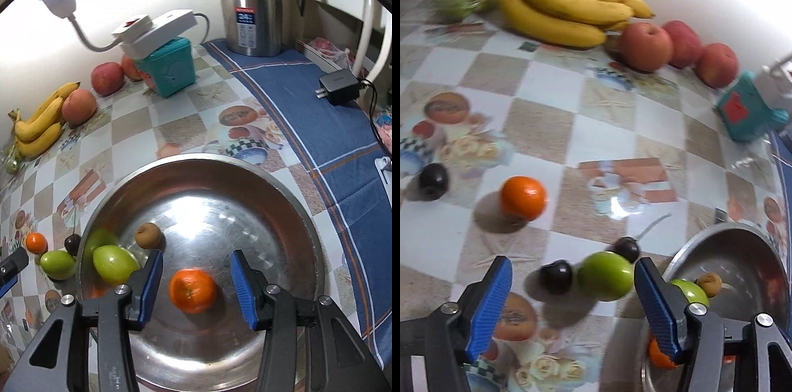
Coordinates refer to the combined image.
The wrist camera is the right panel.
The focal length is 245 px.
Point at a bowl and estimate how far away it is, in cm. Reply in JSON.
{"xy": [717, 242], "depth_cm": 21.1}
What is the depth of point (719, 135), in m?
0.292
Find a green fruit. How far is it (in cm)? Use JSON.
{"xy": [605, 281], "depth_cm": 14.8}
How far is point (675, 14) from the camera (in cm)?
30.5
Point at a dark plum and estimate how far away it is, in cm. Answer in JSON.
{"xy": [555, 276], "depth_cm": 17.0}
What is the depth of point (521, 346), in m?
0.163
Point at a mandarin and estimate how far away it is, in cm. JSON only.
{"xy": [523, 197], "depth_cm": 17.1}
